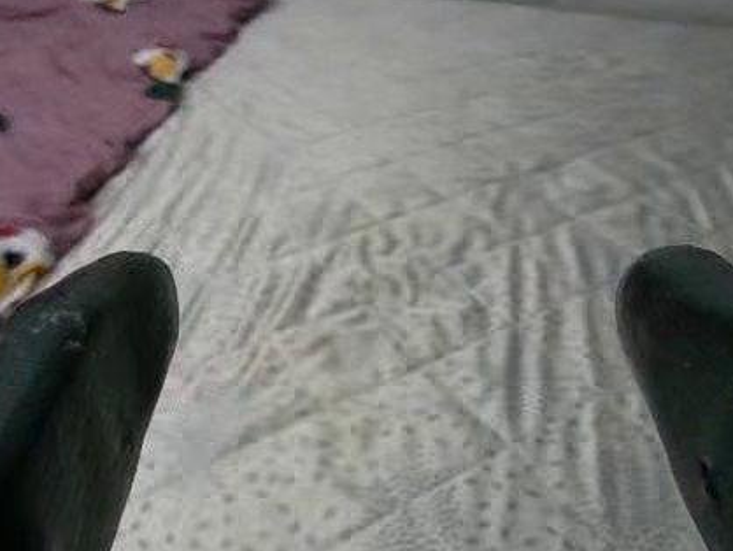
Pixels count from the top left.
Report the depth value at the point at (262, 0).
1212mm
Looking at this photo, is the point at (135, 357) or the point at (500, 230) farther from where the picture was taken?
the point at (500, 230)
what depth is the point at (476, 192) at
798mm
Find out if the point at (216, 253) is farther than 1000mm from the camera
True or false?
false
